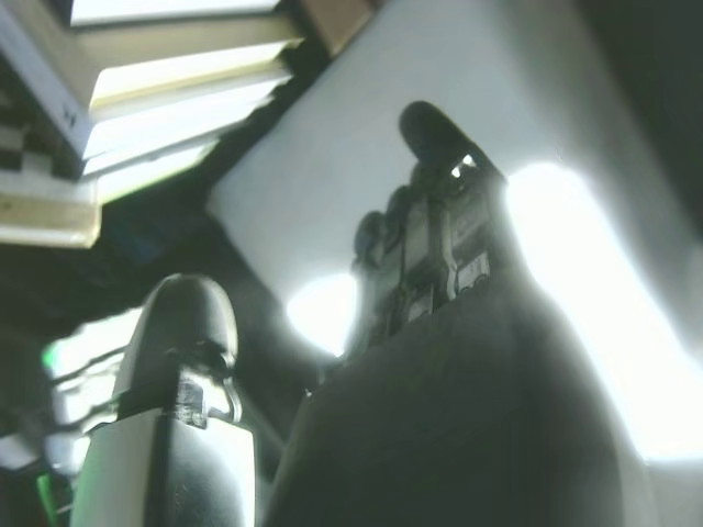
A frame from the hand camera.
What's the 3D distance the point at (111, 30) to the point at (540, 21), in cm?
Around 30.4 cm.
Which is closer to where the photo was taken from, the point at (616, 181) or the point at (279, 220)?
The point at (616, 181).
What's the distance from my viewpoint to the point at (540, 21), in cm?
Around 29.2 cm.
which one closer to camera, the point at (111, 30) or the point at (160, 249)?
The point at (111, 30).
